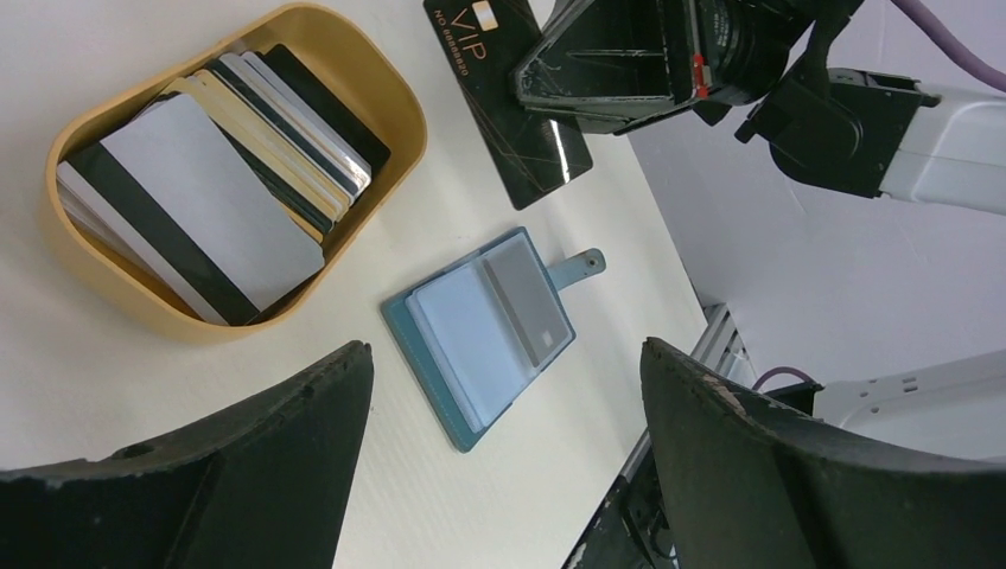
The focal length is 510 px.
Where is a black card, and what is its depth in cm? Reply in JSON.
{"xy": [486, 30], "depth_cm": 19.9}
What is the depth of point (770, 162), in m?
0.628
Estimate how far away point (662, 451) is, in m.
0.122
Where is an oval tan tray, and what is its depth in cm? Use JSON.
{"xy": [330, 44], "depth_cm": 29.2}
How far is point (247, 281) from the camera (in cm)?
21.7
